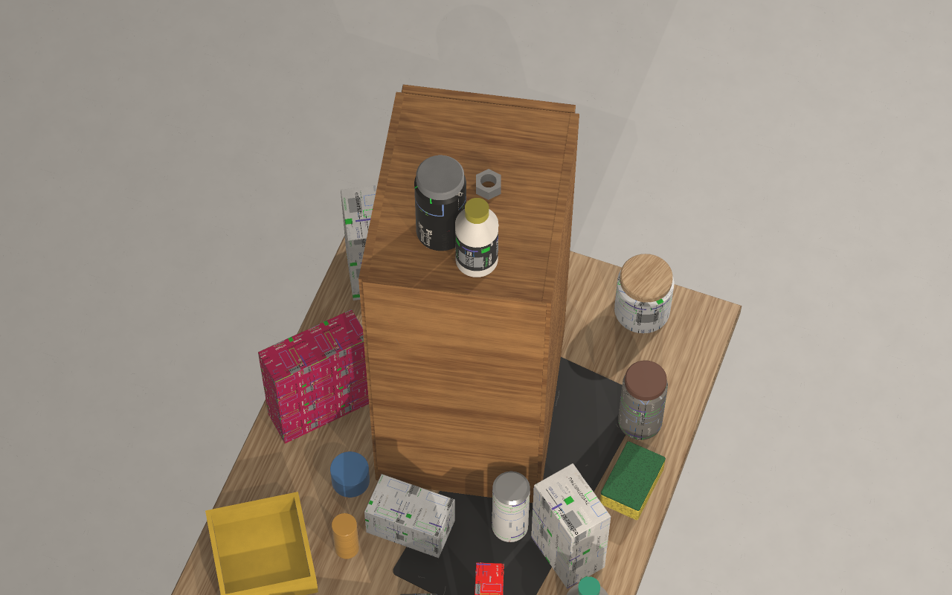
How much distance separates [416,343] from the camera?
2.98 metres

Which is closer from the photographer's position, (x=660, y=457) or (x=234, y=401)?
(x=660, y=457)

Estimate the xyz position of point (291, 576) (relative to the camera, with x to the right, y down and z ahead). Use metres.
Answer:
(-0.267, 0.404, 3.286)

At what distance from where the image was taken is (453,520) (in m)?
3.32

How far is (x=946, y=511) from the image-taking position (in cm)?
422.5

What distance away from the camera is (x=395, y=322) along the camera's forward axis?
294.4 centimetres

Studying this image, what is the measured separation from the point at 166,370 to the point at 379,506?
1.21m

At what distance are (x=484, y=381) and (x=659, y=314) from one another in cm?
49.1

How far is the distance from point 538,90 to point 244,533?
1.66 meters

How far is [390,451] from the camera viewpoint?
3.27 m

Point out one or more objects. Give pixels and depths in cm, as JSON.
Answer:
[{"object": "bottle", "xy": [477, 239], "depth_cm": 279.8}, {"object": "box", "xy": [410, 515], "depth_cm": 325.7}]

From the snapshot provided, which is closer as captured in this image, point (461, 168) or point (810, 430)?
point (461, 168)

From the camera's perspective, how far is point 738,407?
433.7 centimetres

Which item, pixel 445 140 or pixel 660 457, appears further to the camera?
pixel 660 457

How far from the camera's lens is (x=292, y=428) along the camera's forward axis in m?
3.37

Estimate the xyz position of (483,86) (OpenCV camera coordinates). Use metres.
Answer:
(0.016, -0.438, 4.720)

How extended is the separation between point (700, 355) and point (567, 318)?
0.21 meters

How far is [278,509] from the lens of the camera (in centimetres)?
332.8
